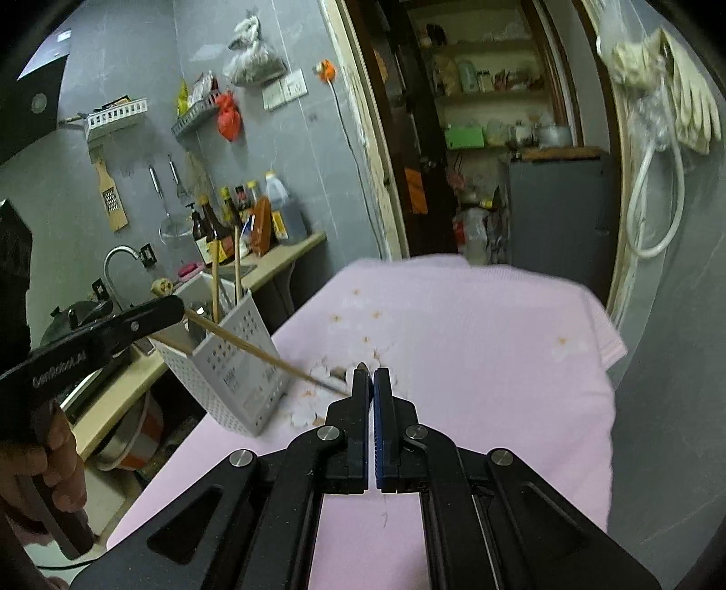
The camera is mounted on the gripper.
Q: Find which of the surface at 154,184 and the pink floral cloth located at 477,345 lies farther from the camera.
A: The surface at 154,184.
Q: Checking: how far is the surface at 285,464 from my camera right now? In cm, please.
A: 6.3 centimeters.
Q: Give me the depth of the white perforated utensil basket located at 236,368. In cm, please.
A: 27.0 centimeters.
